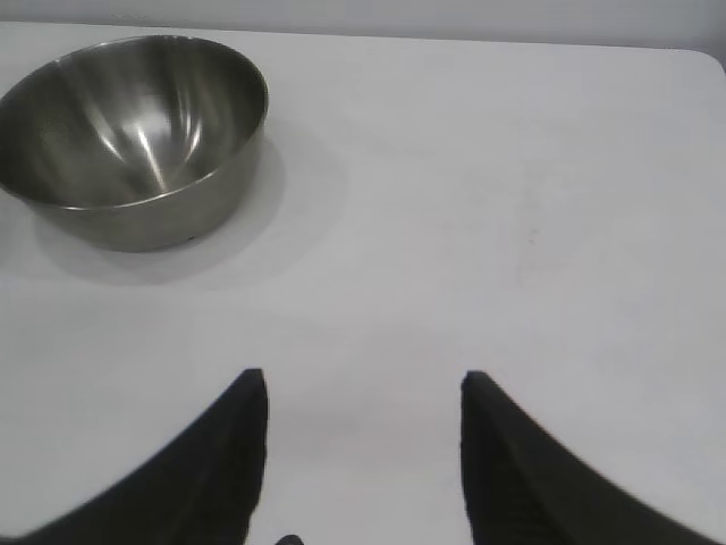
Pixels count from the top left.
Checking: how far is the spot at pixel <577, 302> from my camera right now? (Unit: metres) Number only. 0.316
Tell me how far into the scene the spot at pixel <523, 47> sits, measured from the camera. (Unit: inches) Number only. 19.4
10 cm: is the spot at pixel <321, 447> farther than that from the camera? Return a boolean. True
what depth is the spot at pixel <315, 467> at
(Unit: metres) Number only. 0.260
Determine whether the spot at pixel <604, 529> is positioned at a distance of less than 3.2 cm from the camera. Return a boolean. False
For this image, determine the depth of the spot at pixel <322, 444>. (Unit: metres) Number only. 0.266
